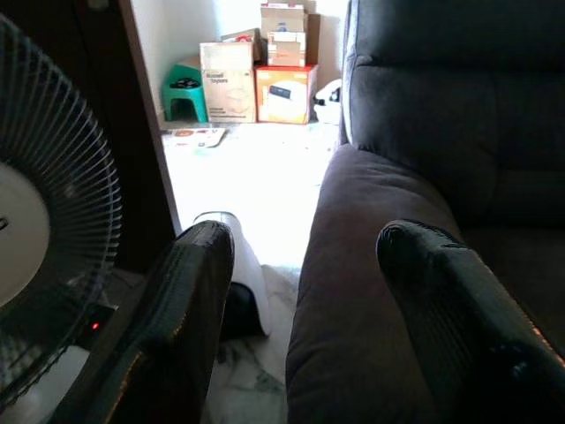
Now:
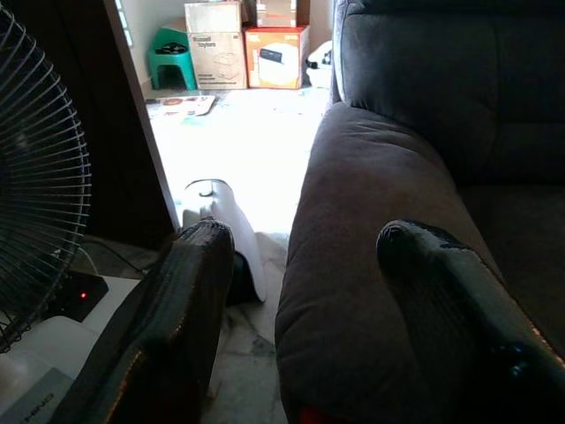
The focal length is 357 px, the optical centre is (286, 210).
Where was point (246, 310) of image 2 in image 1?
[251, 344]
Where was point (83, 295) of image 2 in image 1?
[95, 326]
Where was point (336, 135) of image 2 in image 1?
[345, 177]
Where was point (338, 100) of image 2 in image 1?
[346, 142]
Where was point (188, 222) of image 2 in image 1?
hidden
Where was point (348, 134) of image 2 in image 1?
[356, 177]
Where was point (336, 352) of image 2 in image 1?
[346, 393]
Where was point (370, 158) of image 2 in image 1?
[377, 202]
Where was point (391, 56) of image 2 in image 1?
[397, 104]
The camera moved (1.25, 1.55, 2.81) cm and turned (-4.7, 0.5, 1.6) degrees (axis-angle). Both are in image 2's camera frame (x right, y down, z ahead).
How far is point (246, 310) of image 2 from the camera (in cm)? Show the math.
In image 1: (251, 344)
Lens distortion: small
Without the rotation = (251, 344) rotated by (4.7, -0.5, -1.6) degrees = (252, 313)
Shift in x = 252 - 246 = 6 px, too small to triangulate
Depth ~ 103.4 cm
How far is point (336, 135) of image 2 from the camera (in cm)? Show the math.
In image 1: (345, 177)
Lens distortion: small
Without the rotation = (345, 177) rotated by (4.7, -0.5, -1.6) degrees = (341, 146)
Shift in y = 146 - 135 = 11 px
Pixels from centre = 146 - 210 = -64 px
Depth = (focal length * move down - pixels from centre * move ahead) / shift = (357 * 1.55 - (-64) * 2.81) / 11 = (553.35 - (-179.84)) / 11 = 733.19 / 11 = 66.7 cm
